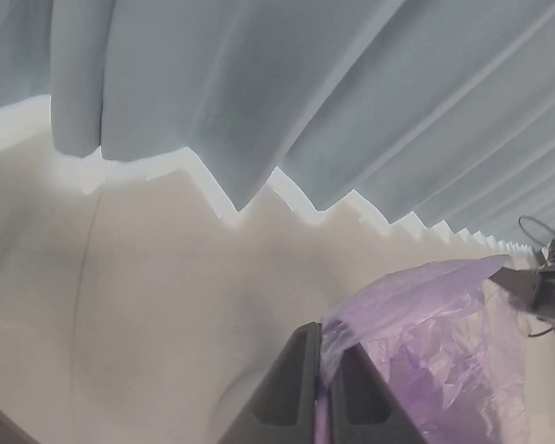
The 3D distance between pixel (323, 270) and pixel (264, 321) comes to 0.152 m.
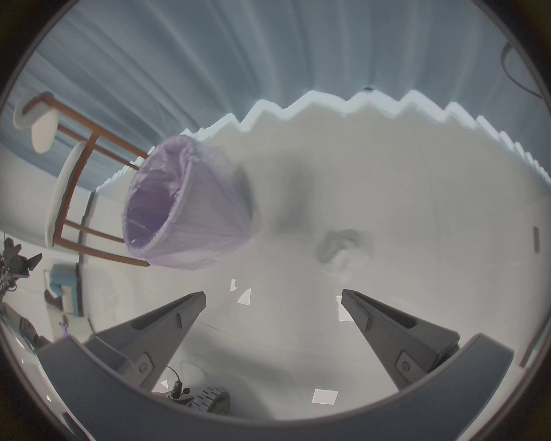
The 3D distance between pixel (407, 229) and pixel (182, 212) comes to 0.430 m.
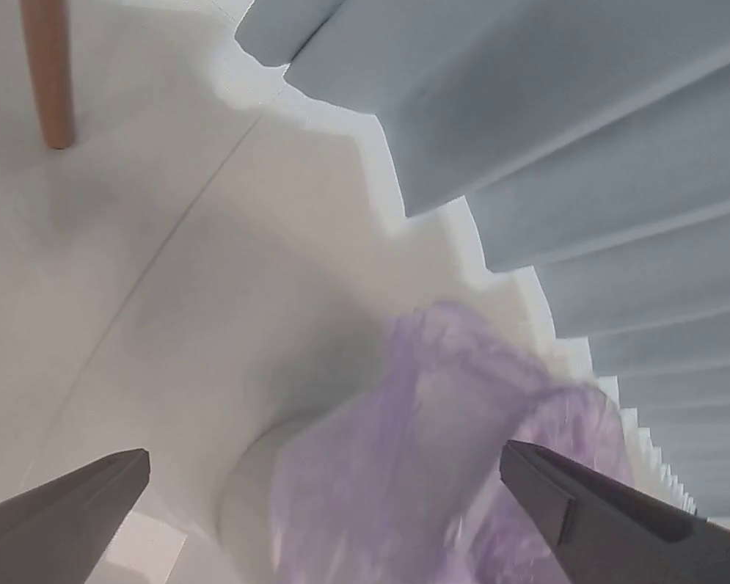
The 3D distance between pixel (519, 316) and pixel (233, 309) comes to 0.483 m.
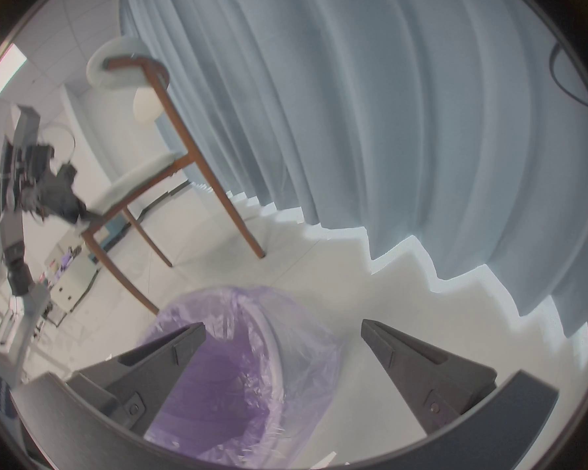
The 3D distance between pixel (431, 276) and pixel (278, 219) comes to 0.580 m.
